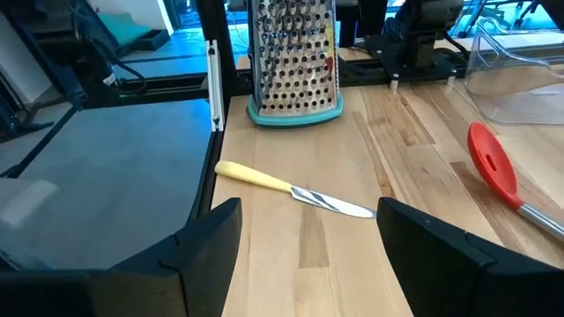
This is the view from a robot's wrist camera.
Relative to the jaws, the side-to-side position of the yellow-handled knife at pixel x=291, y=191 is 7 millimeters left.
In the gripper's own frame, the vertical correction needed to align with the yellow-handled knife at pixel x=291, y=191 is 109 millimeters down.
